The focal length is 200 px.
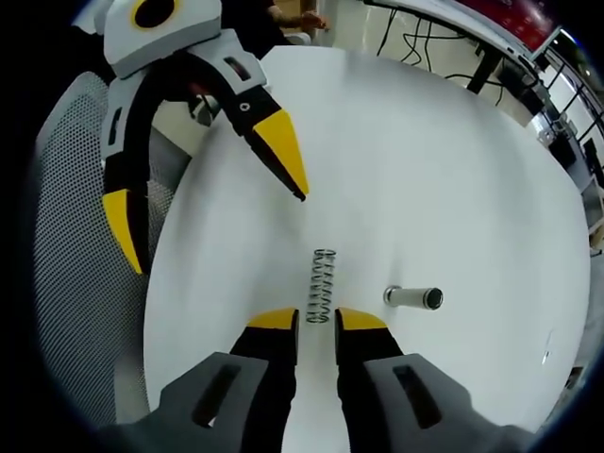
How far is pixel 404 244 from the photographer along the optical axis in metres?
0.146

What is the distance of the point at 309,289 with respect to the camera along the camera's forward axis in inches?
5.40

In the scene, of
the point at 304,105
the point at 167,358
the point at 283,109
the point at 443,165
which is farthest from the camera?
the point at 304,105

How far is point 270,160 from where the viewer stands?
0.328 ft

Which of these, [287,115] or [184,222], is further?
[184,222]

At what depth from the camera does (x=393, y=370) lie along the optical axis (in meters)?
0.046

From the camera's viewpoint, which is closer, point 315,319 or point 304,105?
point 315,319

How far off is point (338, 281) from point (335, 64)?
297 mm

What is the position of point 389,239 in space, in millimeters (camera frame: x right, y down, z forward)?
(62, 13, 148)

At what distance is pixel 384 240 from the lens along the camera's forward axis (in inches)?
5.81

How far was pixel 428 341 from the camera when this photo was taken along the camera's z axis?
0.119m

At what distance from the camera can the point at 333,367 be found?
0.384ft

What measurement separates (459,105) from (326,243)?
31.3 centimetres

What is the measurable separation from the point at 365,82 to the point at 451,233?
217 millimetres

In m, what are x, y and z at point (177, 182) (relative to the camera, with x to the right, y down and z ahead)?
(-0.140, -0.042, 0.176)

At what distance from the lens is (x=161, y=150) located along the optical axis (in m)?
0.155

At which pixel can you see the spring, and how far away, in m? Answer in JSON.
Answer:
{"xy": [321, 284], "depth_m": 0.136}

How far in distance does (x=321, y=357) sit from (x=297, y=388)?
0.110ft
